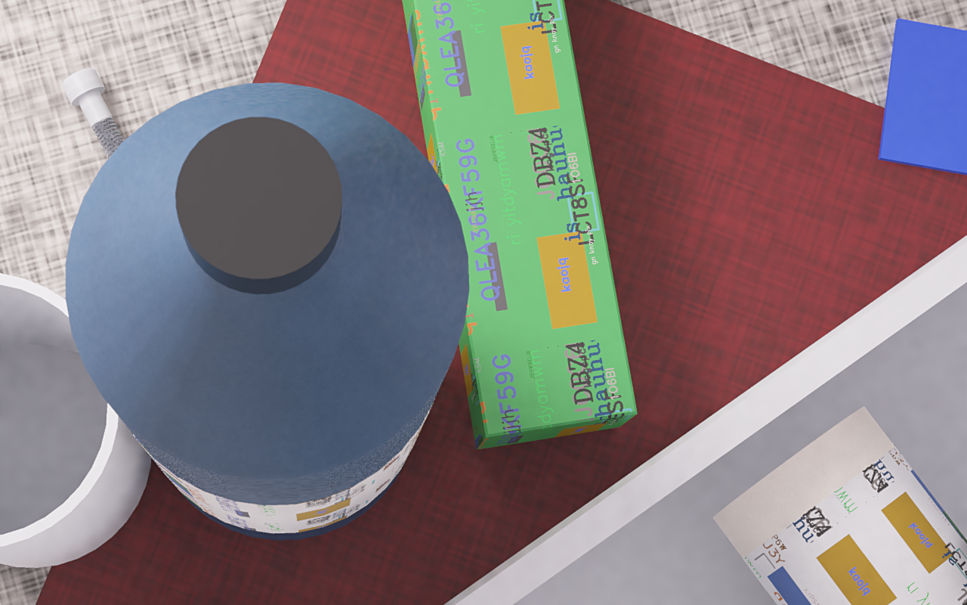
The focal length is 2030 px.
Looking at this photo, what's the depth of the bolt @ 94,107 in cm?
about 67.4 cm
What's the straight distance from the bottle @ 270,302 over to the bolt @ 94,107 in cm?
about 30.9 cm
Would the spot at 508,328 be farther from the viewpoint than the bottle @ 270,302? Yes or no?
yes
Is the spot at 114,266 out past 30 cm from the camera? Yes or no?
yes
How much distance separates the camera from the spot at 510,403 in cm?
about 63.8 cm
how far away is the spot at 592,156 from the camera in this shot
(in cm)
about 69.5 cm
